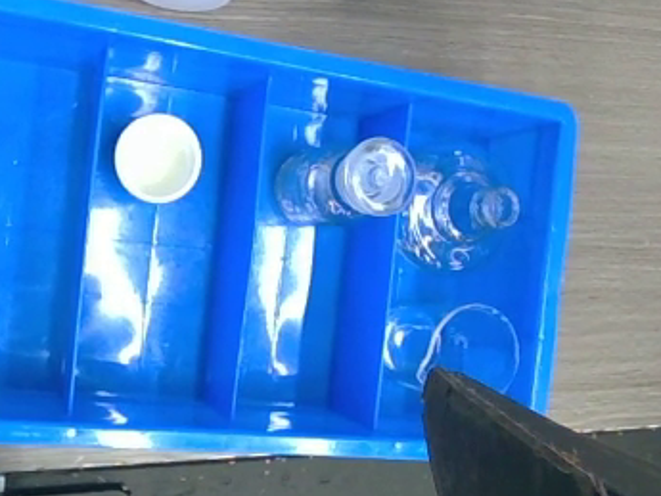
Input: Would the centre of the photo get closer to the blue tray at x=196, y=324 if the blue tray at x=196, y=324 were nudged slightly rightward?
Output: yes
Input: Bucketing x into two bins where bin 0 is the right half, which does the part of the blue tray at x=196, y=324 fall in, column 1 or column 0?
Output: column 1
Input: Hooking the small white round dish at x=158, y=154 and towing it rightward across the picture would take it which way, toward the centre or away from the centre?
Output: toward the centre
